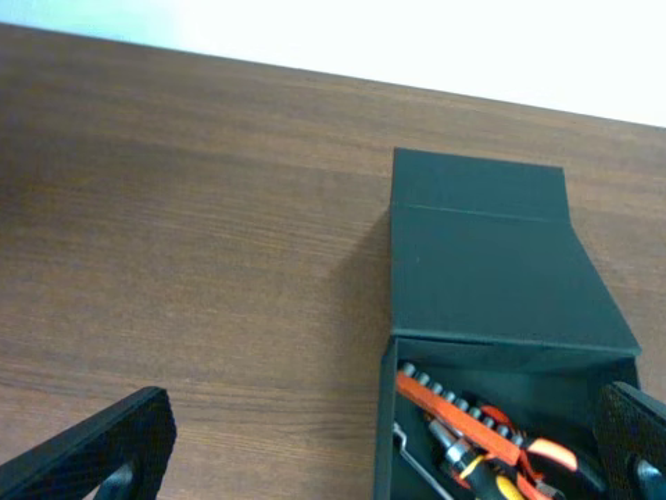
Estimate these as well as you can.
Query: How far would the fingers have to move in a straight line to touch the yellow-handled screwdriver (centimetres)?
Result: 29.6 cm
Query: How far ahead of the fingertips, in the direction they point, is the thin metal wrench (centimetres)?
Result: 17.8 cm
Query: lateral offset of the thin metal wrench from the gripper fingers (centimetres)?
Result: Right 3.7 cm
